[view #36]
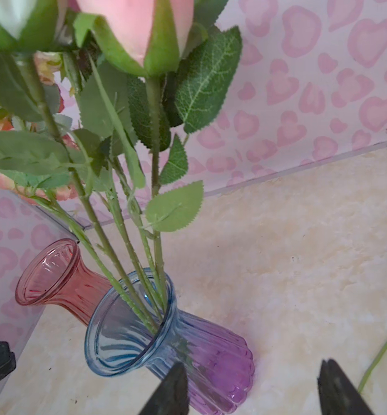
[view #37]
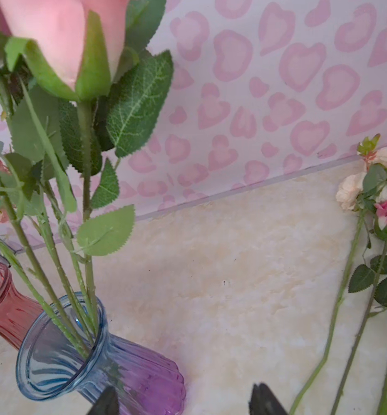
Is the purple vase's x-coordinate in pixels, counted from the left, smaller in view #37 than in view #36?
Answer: yes
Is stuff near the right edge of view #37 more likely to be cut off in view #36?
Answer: yes
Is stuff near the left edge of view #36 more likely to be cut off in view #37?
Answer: yes
